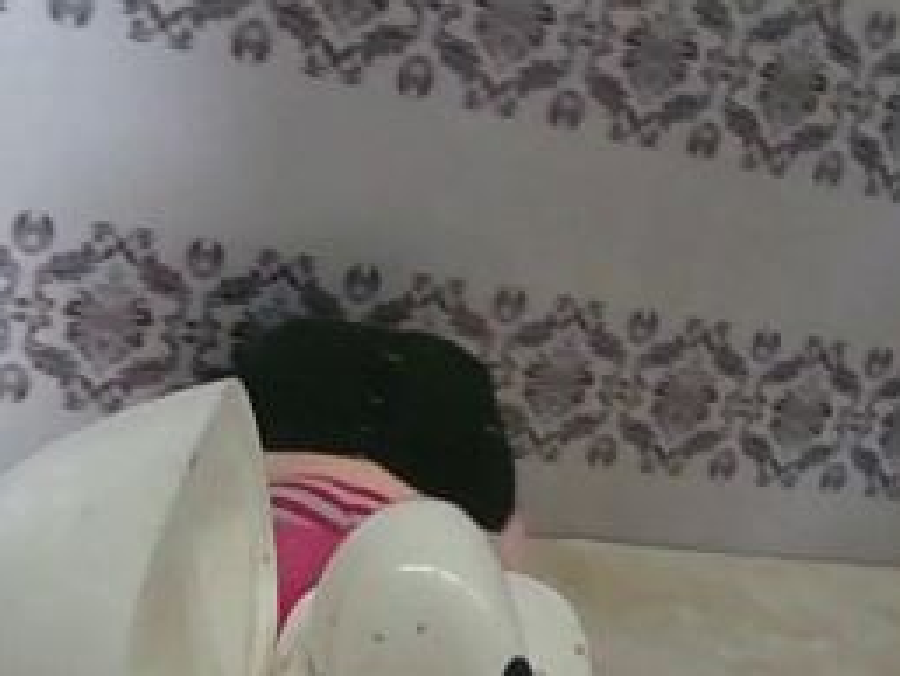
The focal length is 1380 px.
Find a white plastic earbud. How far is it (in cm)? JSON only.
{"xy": [418, 625], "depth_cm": 8.4}
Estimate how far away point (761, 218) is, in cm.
55.1
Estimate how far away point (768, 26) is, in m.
0.516
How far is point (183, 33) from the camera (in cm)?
45.4
